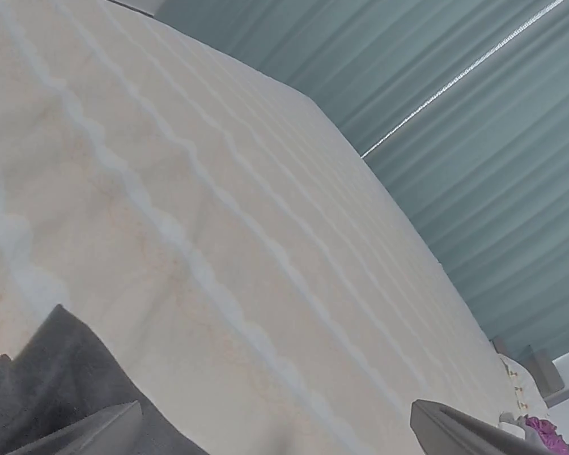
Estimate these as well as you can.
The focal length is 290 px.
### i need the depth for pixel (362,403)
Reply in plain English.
19.4 cm from the camera.

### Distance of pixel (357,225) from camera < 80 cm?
Yes

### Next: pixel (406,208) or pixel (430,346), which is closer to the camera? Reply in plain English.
Pixel (430,346), I think.

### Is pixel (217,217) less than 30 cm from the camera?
Yes

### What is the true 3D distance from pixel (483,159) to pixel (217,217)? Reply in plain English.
Somewhere around 150.1 cm.

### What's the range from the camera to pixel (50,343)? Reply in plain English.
I'd estimate 7.9 cm.

